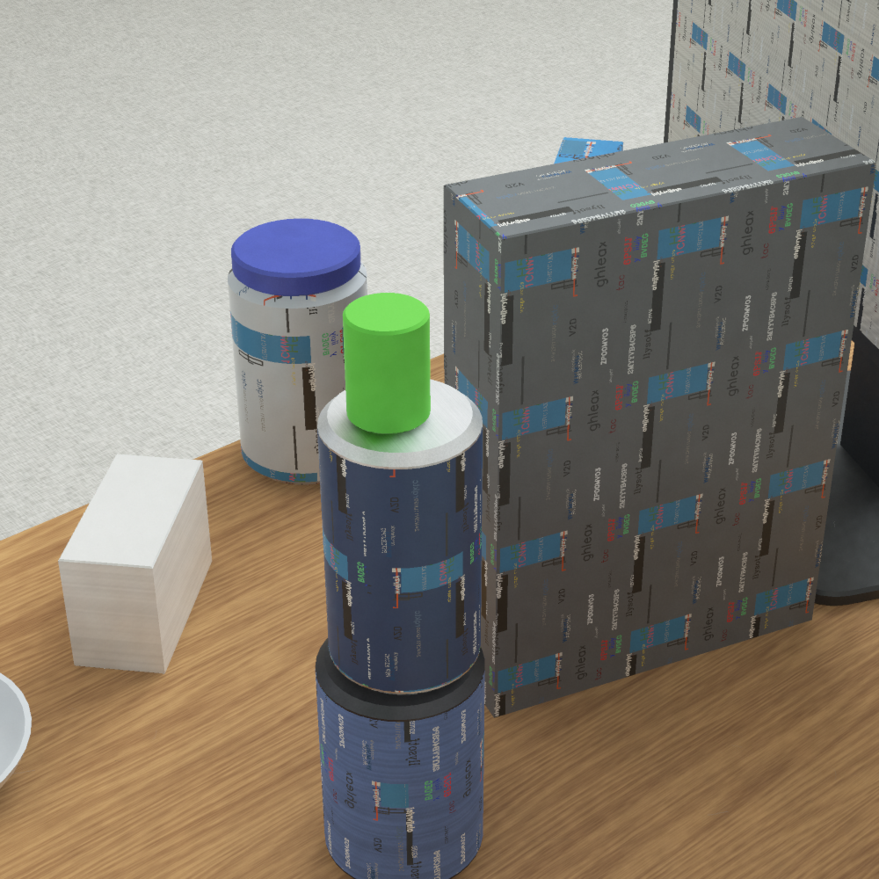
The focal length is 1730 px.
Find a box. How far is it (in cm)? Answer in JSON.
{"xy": [652, 395], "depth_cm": 81.3}
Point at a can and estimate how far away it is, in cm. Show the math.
Position in the image: (401, 774)
Opposite edges: (320, 758), (482, 760)
Span in the image = √((482 − 320)² + (760 − 758)²) = 162 px
True span ≈ 7.2 cm
Depth = focal length × true span ÷ span in the image = 1730 × 7.2 ÷ 162 = 76.9 cm
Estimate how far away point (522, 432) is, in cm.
79.1
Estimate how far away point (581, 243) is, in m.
0.752
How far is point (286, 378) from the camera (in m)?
1.011
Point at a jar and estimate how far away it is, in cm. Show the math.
Position in the image: (290, 337)
Opposite edges: (297, 218), (297, 483)
Span in the image = 483 − 218 = 265 px
True span ≈ 16.0 cm
Depth = focal length × true span ÷ span in the image = 1730 × 16.0 ÷ 265 = 104.5 cm
